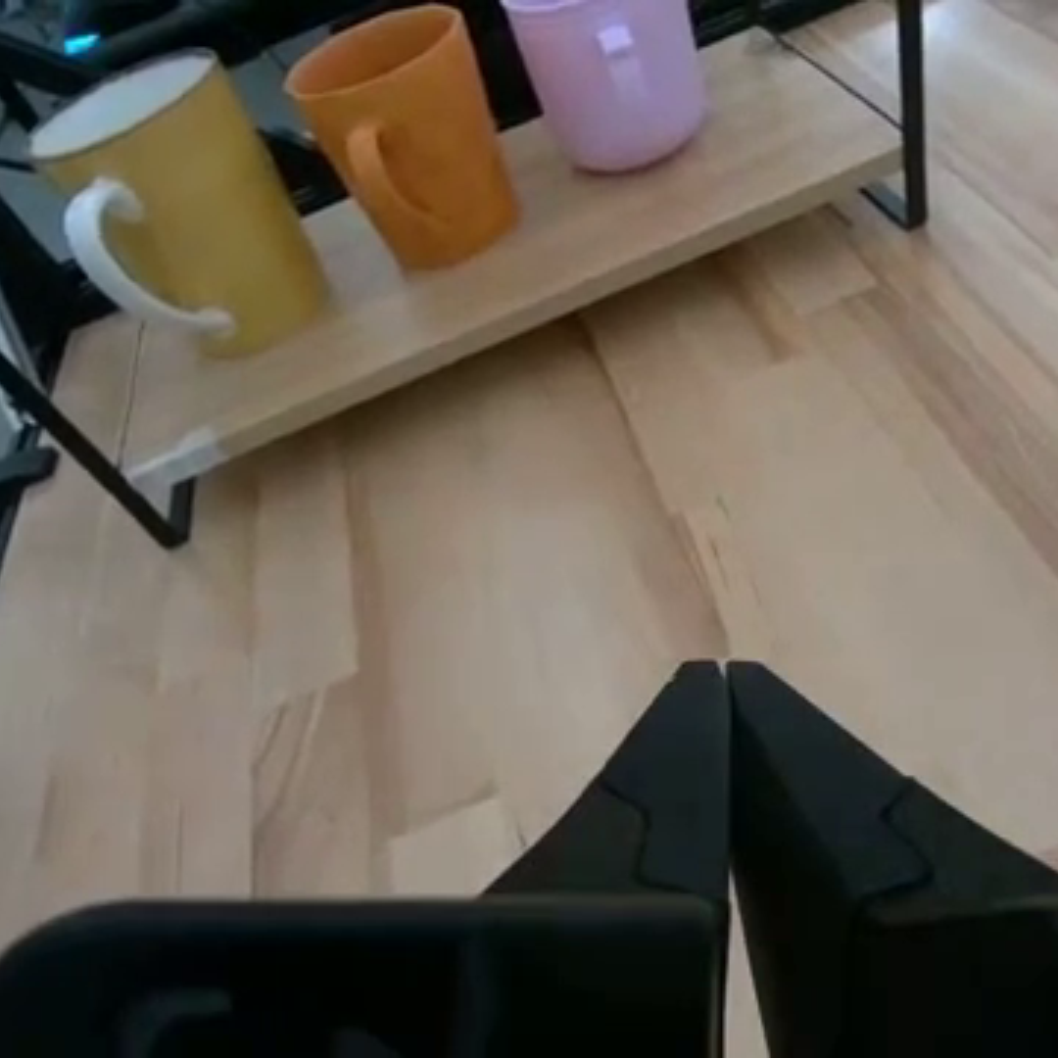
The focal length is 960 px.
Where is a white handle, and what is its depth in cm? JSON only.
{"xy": [107, 195], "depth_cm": 39.8}
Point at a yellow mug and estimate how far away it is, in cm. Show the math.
Pixel: (186, 233)
Endpoints: (79, 266), (274, 169)
Size in pixels = √((274 - 79)² + (266 - 169)²) = 218 px
Physical size ≈ 9.9 cm
Distance = focal length · physical size / size in pixels = 960 · 9.9 / 218 = 43.6 cm
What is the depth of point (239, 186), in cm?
43.4
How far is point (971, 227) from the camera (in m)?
0.463
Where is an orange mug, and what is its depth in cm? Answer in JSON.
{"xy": [389, 83], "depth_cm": 40.9}
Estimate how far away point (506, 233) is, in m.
0.489
